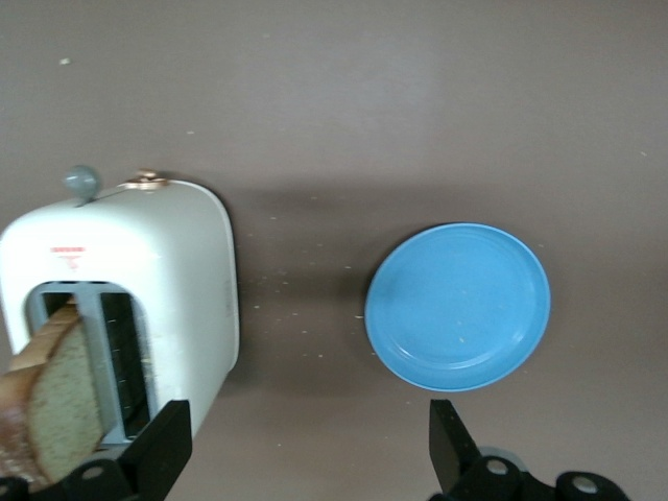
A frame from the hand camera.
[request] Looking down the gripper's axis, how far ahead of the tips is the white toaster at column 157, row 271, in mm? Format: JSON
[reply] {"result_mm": 121}
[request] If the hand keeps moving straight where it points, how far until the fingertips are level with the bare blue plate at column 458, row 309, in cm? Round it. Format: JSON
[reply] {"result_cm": 29}
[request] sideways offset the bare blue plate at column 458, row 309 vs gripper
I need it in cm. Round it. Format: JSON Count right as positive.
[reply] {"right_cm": 15}
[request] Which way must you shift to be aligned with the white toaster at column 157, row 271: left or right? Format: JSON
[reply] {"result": "left"}
